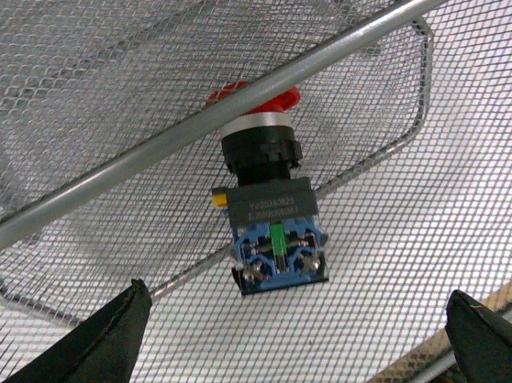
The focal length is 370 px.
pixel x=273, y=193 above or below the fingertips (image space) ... Above.
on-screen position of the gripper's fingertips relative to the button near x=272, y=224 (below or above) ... Below.
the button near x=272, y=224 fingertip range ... 4.0 cm.
